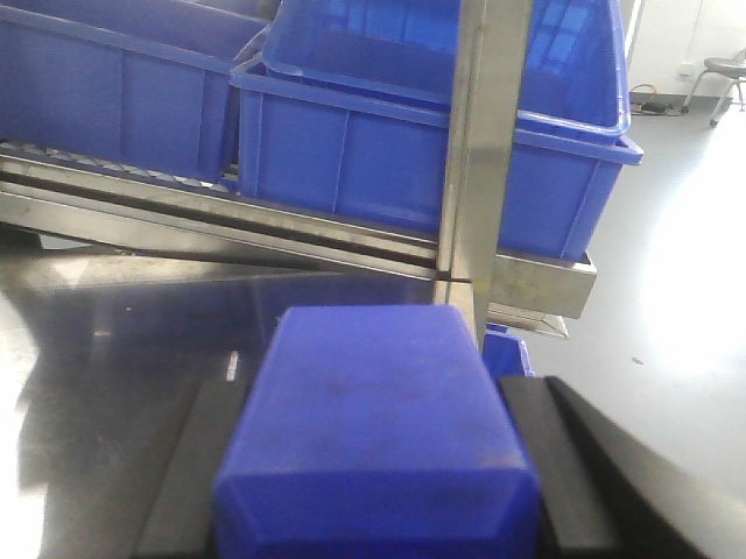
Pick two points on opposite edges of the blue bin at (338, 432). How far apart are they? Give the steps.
True span ≈ 4.0 cm
Endpoints: (234, 432), (514, 432)
Span in pixels = 514 − 234 = 280 px
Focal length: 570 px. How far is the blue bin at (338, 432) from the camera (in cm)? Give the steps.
Distance from the camera = focal length × true span / span in pixels = 570 × 4.0 / 280 = 8.1 cm
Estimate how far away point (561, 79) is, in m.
0.903
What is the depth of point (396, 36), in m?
0.916
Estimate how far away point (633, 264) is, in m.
2.240
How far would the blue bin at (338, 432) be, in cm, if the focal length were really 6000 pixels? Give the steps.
Distance from the camera = focal length × true span / span in pixels = 6000 × 4.0 / 280 = 85.7 cm
